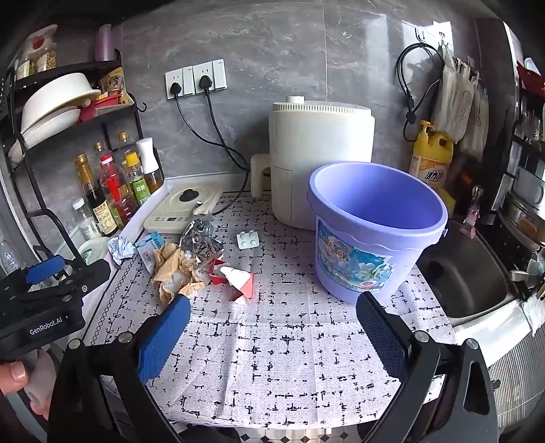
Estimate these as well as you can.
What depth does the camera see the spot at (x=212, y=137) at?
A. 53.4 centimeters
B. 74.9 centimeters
A.
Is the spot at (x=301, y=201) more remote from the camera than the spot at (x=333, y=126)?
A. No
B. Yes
B.
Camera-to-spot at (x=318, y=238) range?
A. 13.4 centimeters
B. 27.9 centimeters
B.
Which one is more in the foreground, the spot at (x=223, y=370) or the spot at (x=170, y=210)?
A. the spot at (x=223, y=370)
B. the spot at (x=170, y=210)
A.
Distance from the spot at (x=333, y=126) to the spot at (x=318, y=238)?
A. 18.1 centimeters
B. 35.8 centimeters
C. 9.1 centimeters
A.
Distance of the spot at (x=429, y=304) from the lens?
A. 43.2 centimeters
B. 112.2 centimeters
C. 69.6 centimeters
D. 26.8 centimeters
D.
